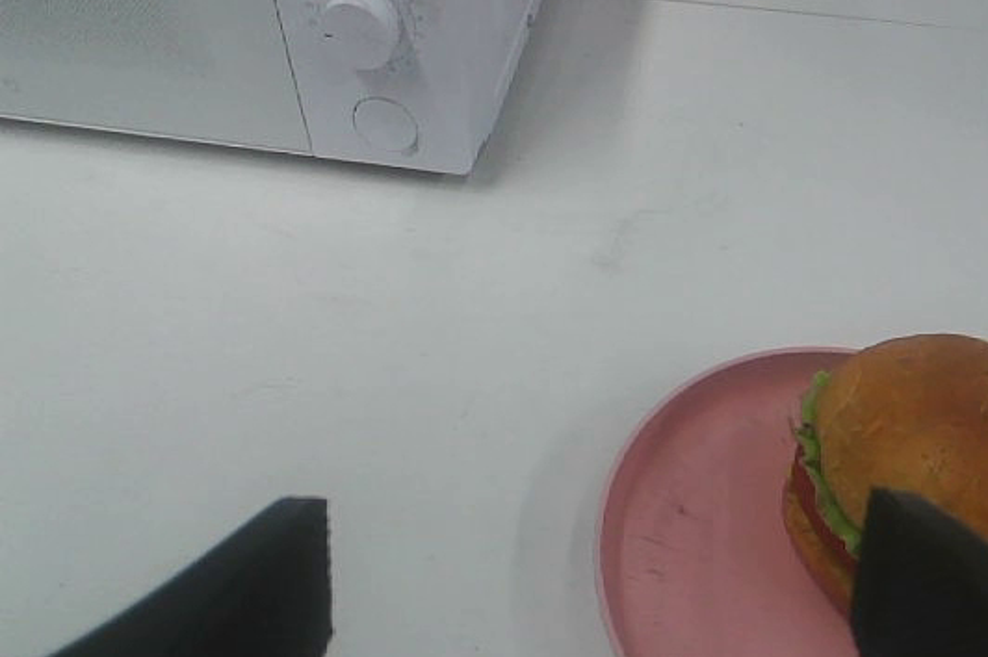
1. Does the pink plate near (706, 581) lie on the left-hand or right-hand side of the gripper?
Pretty sure it's right.
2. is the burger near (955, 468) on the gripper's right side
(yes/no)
Yes.
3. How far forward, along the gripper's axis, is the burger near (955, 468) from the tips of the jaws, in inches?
6.7 in ahead.
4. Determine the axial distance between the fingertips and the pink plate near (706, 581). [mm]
Estimated 217 mm.
